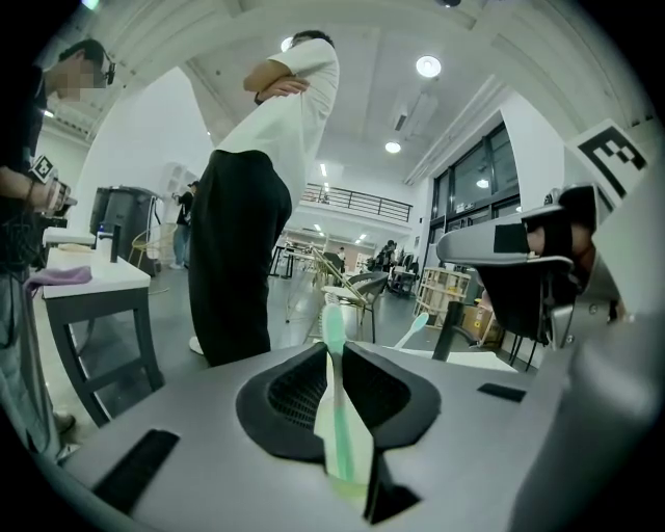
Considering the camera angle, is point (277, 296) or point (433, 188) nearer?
point (277, 296)

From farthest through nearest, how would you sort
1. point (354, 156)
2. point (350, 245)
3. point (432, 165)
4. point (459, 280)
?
point (350, 245)
point (354, 156)
point (432, 165)
point (459, 280)

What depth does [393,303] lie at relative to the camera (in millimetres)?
3392

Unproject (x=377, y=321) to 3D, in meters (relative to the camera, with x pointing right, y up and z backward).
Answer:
(0.620, -0.822, -2.134)

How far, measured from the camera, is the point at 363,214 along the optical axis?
5867 millimetres

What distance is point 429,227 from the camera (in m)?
4.897

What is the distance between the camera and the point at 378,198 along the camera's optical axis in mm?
6003

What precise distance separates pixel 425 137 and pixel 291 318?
6.246 metres

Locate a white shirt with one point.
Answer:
[288, 127]

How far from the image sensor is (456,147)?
3.029 metres

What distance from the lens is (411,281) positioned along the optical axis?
4507 millimetres

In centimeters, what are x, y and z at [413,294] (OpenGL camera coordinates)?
(254.0, -97.1, -471.1)

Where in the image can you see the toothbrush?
(339, 410)

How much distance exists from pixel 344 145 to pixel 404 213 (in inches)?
145.60

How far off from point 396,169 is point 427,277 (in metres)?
5.529

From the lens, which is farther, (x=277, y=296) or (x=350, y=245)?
(x=350, y=245)

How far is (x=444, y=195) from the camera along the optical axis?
4.331 m

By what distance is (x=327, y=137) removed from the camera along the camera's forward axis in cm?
523.6

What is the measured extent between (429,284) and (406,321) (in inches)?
27.18
